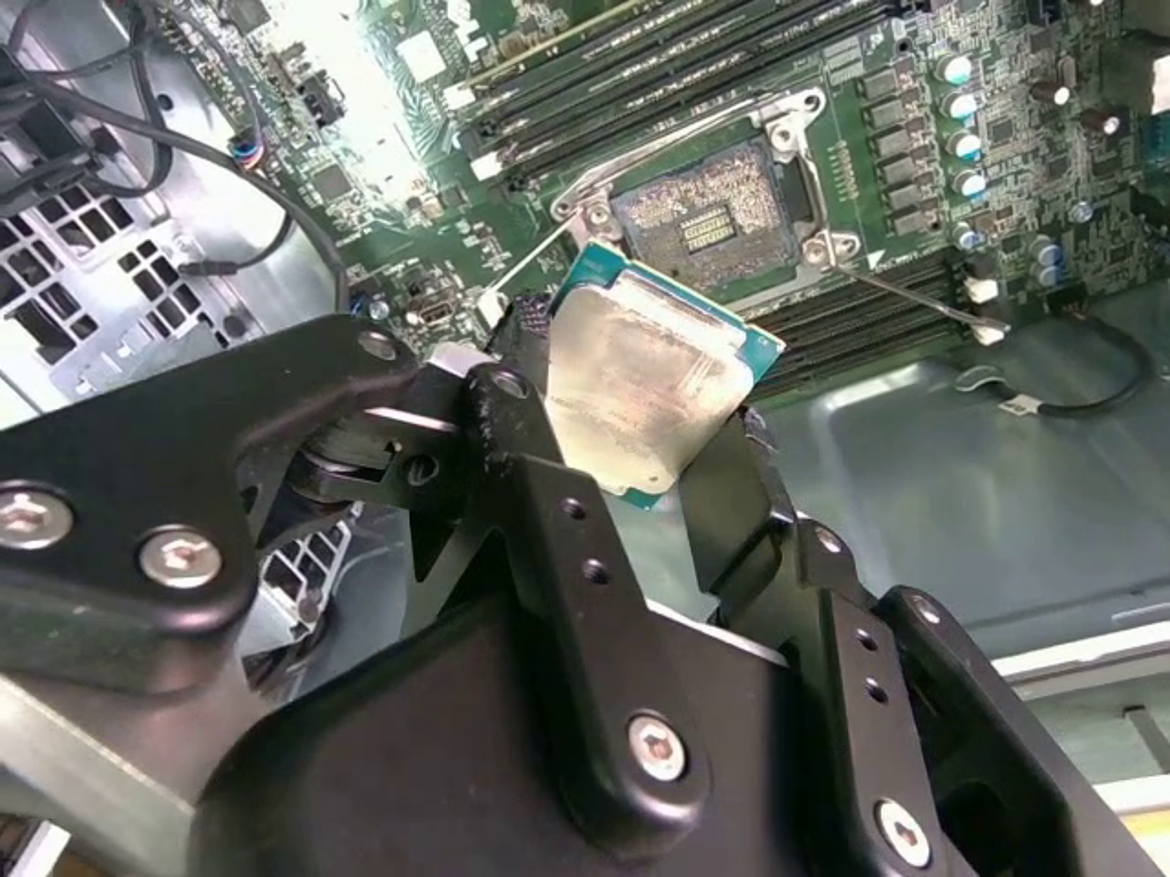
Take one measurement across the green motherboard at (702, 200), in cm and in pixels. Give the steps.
Physical size ≈ 30.8 cm
Endpoints: (302, 200), (1134, 200)
Size in the image = 1134 - 302 = 832 px
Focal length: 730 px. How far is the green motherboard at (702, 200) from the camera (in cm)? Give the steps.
Depth = focal length * physical size / size in the image = 730 * 30.8 / 832 = 27.0 cm
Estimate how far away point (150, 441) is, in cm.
7.0
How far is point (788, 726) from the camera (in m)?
0.083
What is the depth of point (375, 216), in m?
0.276
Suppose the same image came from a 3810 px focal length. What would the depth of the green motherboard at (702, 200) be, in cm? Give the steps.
Depth = focal length * physical size / size in the image = 3810 * 30.8 / 832 = 141.0 cm
